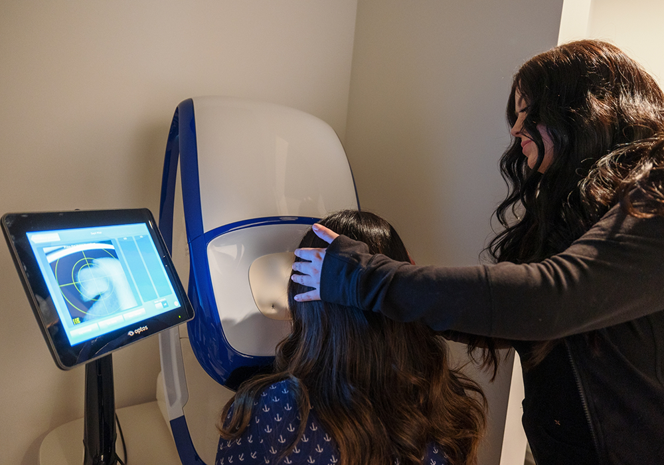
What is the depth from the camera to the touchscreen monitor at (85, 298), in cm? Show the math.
Edges: (8, 213), (74, 367)
True size across the line of sight ~ 27.1 cm
Size in pixels = sqrt((74 - 8)**2 + (367 - 213)**2) = 168 px
Focal length ~ 460 px
Depth = focal length * true size / size in pixels = 460 * 27.1 / 168 = 74.2 cm
